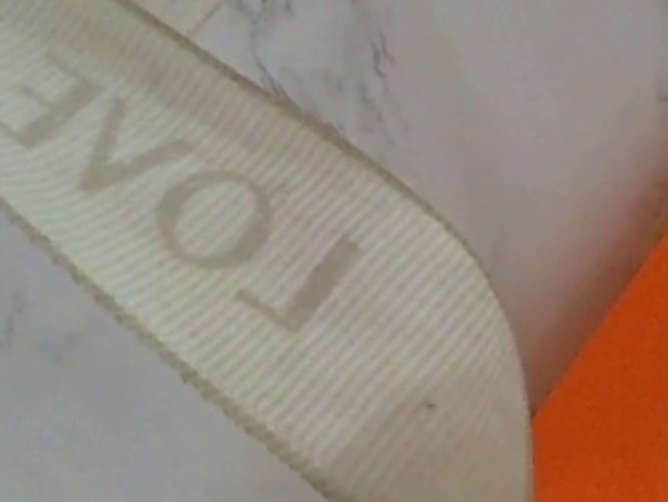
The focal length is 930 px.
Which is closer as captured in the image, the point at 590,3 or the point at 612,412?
the point at 590,3

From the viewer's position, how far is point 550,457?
0.24 meters

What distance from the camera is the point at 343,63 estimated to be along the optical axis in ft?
0.66

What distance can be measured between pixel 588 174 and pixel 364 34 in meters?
0.07

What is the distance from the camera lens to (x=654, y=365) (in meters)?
0.24

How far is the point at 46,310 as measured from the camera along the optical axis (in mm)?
198

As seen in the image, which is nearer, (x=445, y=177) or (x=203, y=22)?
(x=203, y=22)

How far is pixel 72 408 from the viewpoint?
0.21 m

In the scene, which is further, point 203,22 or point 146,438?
point 146,438

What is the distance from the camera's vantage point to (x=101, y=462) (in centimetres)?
21.4

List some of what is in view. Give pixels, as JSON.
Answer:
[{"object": "ribbon", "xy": [162, 198]}]

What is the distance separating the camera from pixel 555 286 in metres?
0.24

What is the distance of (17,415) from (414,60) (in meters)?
0.11

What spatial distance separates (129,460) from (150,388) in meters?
0.02

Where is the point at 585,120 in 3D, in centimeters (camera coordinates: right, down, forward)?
(6.2, -3.3, 22.8)

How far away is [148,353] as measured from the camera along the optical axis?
0.21 meters

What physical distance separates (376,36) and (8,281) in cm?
8.9

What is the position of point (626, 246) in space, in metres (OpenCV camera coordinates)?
(0.079, -0.002, 0.246)
